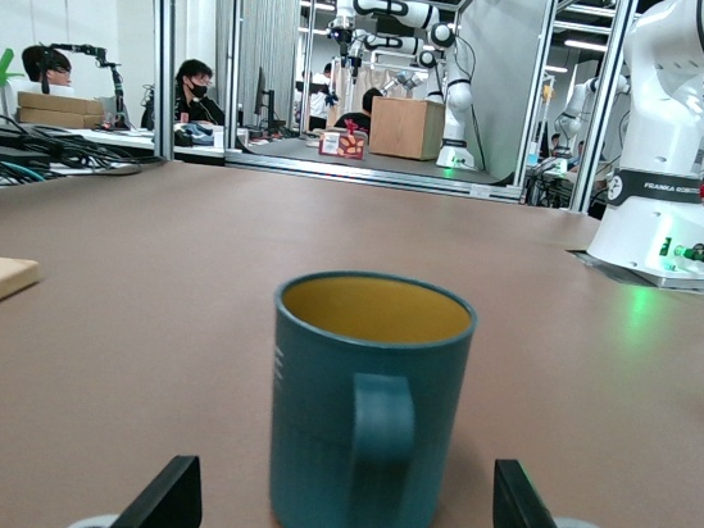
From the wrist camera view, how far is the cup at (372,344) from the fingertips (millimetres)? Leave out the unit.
42
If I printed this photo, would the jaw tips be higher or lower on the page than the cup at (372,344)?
lower
